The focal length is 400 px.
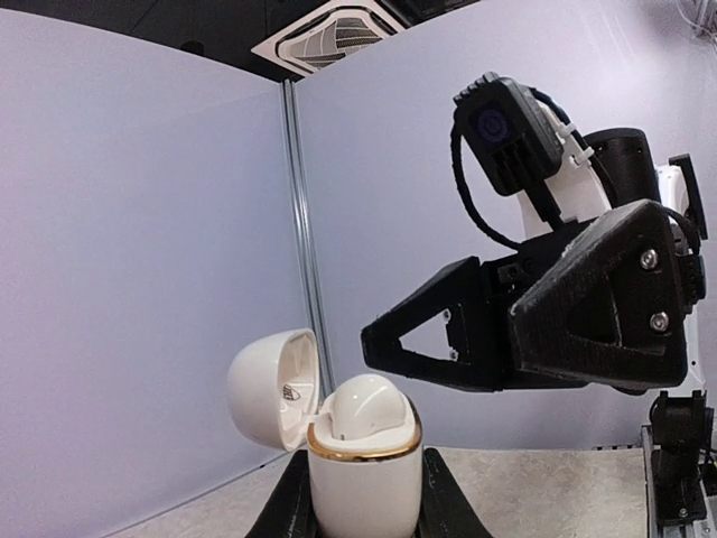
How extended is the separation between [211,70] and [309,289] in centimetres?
59.8

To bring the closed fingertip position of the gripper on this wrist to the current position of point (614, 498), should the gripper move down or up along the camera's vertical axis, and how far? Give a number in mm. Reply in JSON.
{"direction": "down", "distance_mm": 269}

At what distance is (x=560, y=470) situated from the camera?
0.534 metres

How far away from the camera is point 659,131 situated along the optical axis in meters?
0.539

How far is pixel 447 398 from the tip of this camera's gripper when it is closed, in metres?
0.780

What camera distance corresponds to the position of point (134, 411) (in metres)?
0.585

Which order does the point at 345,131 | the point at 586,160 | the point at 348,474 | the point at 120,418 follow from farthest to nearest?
the point at 345,131
the point at 120,418
the point at 586,160
the point at 348,474

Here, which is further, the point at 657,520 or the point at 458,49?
the point at 458,49

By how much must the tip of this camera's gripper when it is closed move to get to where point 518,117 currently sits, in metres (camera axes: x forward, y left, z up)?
(0.055, -0.065, 0.115)

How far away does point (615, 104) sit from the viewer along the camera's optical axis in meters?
0.581

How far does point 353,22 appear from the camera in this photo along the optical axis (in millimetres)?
2222

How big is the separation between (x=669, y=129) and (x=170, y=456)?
1090 mm

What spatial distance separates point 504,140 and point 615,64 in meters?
0.674

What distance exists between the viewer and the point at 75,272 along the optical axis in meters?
0.535

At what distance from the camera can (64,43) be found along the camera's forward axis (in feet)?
1.671

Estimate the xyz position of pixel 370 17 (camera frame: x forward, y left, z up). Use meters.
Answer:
(2.131, -0.065, 1.578)

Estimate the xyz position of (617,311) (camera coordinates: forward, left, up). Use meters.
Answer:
(0.114, -0.087, -0.014)

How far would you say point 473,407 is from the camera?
0.781 meters

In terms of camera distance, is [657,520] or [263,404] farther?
[657,520]

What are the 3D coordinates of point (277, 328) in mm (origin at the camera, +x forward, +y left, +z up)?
(896, 191, -136)

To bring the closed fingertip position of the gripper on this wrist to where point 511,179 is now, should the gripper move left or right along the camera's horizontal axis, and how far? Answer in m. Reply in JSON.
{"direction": "right", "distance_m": 0.066}

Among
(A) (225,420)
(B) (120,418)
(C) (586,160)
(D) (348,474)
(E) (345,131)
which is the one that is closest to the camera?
(D) (348,474)

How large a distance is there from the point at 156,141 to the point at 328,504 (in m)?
0.796

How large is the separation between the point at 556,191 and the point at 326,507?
16.4cm

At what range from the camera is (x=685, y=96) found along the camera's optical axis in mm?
498

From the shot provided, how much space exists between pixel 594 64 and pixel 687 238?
590 millimetres

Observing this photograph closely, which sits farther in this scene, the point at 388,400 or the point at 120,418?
the point at 120,418
